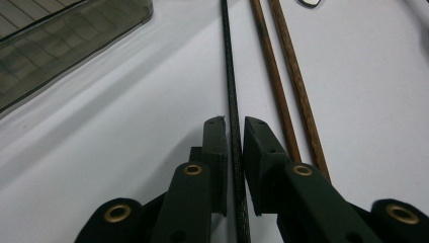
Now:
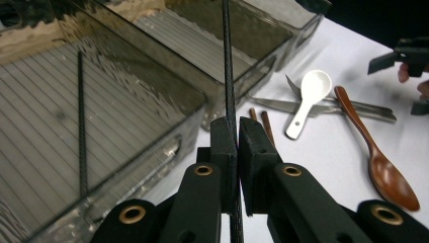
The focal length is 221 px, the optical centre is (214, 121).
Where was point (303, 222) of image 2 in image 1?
on the gripper
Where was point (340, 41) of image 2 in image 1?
out of view
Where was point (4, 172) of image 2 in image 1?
out of view
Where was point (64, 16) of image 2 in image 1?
out of view
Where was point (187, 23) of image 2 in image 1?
out of view
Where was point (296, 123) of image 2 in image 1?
out of view
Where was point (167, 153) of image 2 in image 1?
out of view
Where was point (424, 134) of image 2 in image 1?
out of view
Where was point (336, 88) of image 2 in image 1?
out of view
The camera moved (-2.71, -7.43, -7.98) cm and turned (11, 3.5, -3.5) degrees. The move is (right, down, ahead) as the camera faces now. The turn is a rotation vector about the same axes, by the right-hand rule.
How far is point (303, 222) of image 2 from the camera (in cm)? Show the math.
In image 1: it moves with the camera, so can't triangulate
Depth by eye ~ 5.2 cm
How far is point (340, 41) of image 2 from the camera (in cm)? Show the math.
In image 1: out of view, so can't triangulate
Depth by eye ~ 46.0 cm
